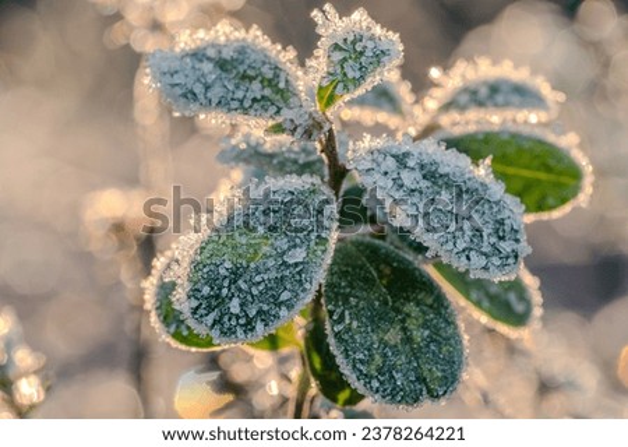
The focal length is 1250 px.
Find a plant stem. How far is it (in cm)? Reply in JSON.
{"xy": [317, 305], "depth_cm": 14.5}
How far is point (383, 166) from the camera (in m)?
0.126
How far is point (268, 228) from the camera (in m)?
0.129
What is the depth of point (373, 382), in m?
0.131
